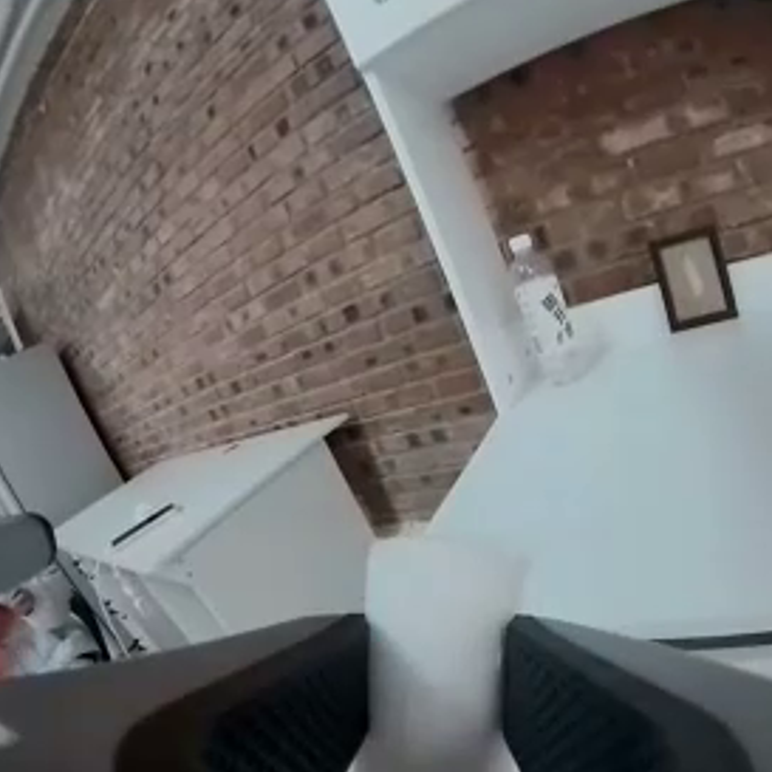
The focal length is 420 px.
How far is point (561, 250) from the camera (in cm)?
75.3
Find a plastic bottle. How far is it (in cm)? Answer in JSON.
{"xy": [555, 349], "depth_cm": 59.4}
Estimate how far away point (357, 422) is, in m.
1.12
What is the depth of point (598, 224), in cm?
70.8
